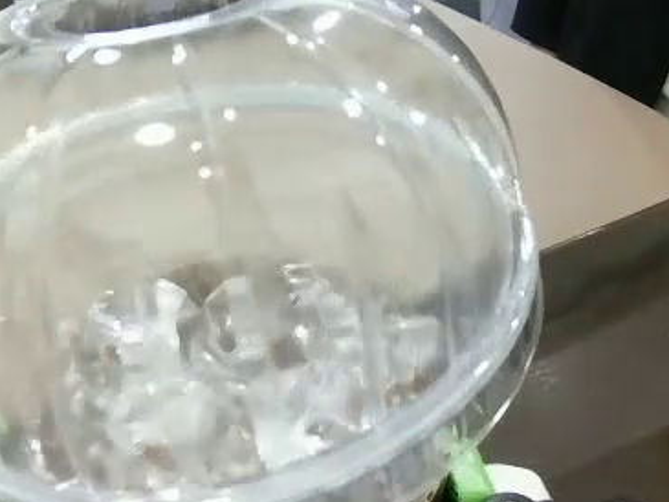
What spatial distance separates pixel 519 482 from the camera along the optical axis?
0.103 meters

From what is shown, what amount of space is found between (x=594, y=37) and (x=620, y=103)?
13.9 cm

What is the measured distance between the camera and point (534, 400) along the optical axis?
243 millimetres

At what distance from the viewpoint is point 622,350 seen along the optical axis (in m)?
0.259

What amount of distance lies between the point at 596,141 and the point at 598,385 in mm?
210

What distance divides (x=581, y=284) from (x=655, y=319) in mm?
38

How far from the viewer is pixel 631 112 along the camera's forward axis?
43.5 centimetres

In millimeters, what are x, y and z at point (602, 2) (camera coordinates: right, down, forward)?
(240, -217, 529)

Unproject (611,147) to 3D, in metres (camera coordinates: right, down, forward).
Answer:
(0.177, -0.064, 0.396)

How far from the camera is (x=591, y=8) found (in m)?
0.548

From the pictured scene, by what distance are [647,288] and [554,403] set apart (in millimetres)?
87

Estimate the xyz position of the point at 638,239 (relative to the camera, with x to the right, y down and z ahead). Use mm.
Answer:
(142, -4, 288)

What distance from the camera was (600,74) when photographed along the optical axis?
551 mm

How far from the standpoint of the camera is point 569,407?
0.238 m

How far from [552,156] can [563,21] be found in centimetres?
31.3

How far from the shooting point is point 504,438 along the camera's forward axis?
0.755 feet

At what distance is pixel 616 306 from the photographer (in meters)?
0.279
